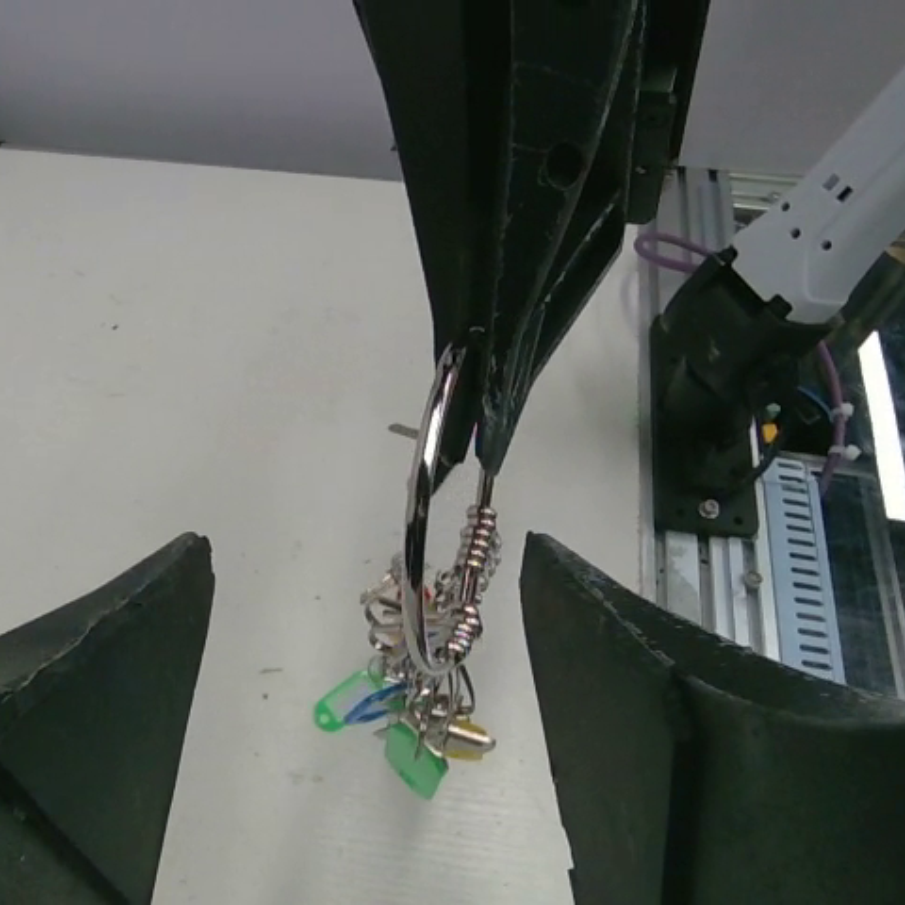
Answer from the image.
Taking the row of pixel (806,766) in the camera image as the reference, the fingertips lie above it.
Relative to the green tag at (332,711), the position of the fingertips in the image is higher.
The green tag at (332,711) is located 0.342 m from the end effector's fingertips.
